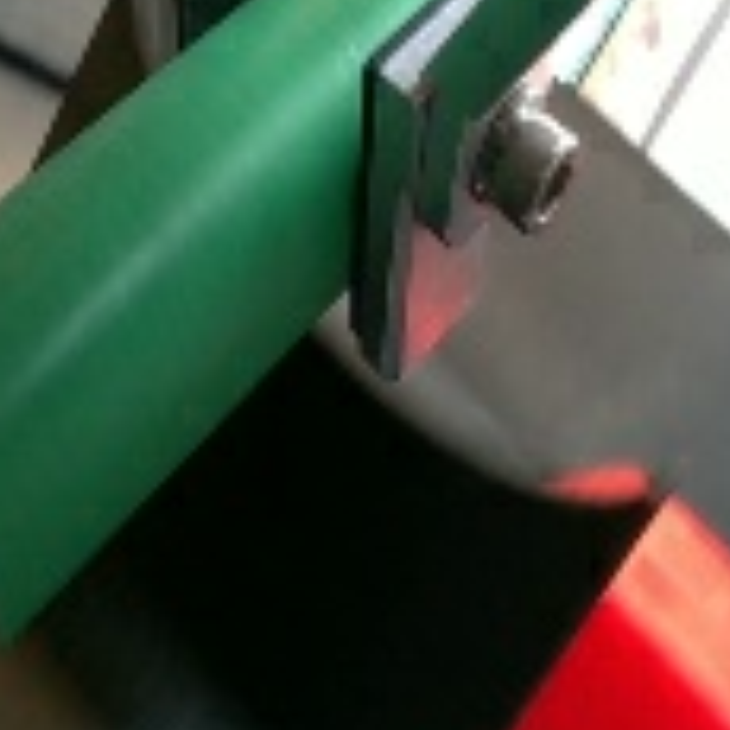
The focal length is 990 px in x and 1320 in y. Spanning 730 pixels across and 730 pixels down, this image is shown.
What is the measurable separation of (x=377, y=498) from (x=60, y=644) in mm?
52

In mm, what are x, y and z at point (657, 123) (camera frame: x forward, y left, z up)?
(668, -188, 117)

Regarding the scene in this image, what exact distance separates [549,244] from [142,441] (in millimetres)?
509

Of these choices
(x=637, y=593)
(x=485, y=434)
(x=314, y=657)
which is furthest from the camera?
(x=485, y=434)

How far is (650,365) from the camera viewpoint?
57.2 centimetres

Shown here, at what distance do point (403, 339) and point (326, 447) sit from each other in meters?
0.03

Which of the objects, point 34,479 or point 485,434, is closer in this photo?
point 34,479

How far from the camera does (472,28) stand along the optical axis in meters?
0.11

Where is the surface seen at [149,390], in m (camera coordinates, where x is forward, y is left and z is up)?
(0.108, 0.024, -0.002)

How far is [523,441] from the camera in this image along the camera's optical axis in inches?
22.93

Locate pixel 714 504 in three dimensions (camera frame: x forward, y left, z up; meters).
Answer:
(0.550, -0.186, -0.057)

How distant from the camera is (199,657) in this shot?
169 millimetres

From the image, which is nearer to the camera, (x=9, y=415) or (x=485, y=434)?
(x=9, y=415)

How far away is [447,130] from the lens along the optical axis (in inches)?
4.55

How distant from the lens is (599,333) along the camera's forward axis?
58.2cm

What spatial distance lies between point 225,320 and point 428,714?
2.61 inches

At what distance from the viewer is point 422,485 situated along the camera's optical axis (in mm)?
157

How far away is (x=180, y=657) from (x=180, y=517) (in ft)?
0.06

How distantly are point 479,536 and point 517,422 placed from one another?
1.435 feet

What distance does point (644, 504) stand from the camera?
14.5 cm

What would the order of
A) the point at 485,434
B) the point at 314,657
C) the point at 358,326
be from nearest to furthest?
the point at 358,326 → the point at 314,657 → the point at 485,434

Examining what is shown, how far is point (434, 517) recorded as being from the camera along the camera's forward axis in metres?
0.16

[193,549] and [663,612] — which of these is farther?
[663,612]
